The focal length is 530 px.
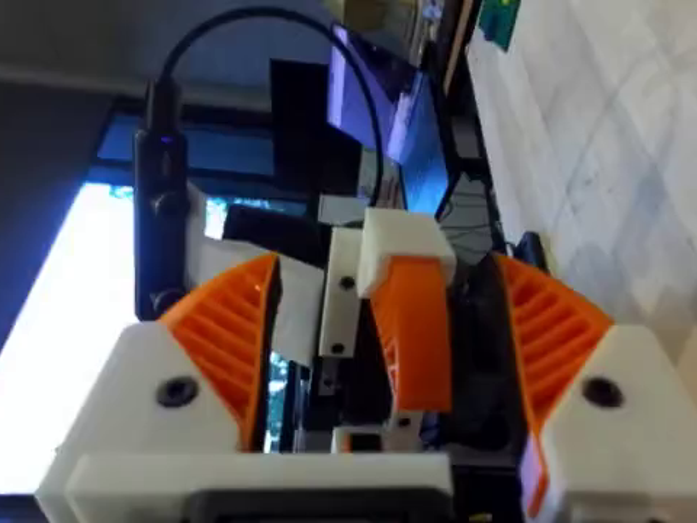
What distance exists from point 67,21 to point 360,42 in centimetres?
346.3

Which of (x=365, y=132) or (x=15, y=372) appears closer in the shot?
(x=365, y=132)

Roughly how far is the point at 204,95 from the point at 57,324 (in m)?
2.044

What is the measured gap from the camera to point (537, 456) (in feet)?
0.416

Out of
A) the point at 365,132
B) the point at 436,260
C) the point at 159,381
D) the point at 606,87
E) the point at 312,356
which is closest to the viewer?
the point at 159,381

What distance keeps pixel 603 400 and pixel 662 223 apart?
0.209 meters

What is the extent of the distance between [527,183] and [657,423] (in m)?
0.423

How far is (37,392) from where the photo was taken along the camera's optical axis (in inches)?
105.27

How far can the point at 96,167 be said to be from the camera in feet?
11.945

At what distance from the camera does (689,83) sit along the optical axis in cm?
28.9

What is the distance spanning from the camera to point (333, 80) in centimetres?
114.3

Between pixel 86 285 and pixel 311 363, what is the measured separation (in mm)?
3130

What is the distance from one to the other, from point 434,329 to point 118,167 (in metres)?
3.878

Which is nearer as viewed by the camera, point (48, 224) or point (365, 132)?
point (365, 132)

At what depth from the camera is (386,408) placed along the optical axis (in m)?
0.307

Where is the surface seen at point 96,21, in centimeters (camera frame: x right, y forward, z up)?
(-167.6, 363.0, 160.8)

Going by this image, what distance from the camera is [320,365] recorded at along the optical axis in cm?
30.5

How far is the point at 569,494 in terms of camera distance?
0.382 feet

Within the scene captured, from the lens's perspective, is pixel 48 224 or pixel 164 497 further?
pixel 48 224

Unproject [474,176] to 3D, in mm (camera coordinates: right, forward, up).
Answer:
(254, 1057, 172)

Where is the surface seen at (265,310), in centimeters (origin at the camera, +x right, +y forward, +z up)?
(-2.7, 17.4, -1.6)

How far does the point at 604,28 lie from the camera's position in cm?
39.1

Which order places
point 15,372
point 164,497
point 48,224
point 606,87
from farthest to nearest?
point 48,224 → point 15,372 → point 606,87 → point 164,497
